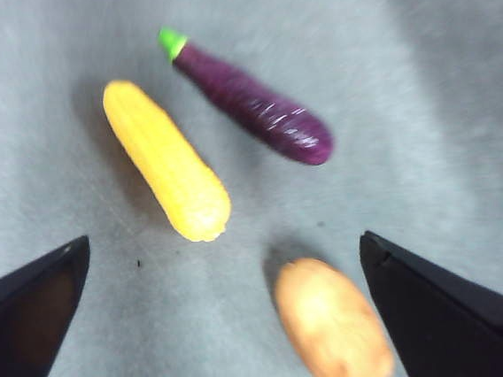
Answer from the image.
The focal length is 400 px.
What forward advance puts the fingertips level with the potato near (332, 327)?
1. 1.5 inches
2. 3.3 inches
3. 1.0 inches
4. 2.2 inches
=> 2
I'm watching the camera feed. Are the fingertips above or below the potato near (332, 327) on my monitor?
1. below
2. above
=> 2
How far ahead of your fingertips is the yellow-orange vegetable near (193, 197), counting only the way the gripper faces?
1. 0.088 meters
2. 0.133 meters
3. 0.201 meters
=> 2
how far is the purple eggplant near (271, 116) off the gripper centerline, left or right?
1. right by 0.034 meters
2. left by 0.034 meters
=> 1
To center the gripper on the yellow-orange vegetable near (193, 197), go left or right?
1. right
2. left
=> 2
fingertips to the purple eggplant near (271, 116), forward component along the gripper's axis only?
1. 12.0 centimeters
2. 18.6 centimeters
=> 2
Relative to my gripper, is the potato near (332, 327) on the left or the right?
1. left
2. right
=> 2
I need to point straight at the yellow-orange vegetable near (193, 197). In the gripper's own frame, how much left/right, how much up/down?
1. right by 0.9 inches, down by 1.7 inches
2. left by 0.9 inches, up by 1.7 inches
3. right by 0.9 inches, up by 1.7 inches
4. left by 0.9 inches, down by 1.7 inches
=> 4
